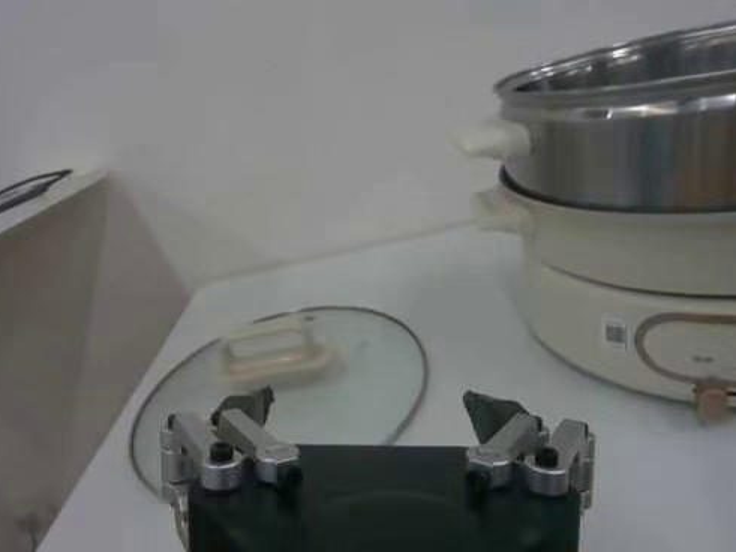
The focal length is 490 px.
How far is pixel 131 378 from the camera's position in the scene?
855mm

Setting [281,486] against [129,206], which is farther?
[129,206]

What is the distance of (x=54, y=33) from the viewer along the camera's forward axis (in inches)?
24.73

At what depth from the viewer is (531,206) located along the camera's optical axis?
0.359 m

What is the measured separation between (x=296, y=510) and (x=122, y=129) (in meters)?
0.695

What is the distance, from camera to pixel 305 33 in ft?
2.066

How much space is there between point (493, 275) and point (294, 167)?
0.320m

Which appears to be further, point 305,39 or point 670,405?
point 305,39

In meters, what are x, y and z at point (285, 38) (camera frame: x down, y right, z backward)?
(-0.307, -0.107, -0.632)

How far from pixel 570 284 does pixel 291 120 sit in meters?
0.457

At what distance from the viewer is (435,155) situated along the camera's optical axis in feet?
2.288

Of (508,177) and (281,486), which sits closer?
(281,486)

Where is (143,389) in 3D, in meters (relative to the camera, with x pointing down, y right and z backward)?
(0.122, -0.242, -0.520)

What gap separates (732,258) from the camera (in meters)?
0.283

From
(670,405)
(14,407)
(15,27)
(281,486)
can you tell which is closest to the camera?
(281,486)

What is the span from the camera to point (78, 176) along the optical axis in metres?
0.641

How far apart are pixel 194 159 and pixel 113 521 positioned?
489mm

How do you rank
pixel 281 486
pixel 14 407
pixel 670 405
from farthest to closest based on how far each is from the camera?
pixel 14 407, pixel 670 405, pixel 281 486

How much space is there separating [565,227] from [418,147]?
0.388 metres

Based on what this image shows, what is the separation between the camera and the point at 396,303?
0.574m

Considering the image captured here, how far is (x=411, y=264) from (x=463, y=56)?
0.911ft

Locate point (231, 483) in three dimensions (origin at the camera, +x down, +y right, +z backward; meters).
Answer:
(0.060, -0.039, -0.139)

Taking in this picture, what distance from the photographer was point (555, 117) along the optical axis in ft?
1.020
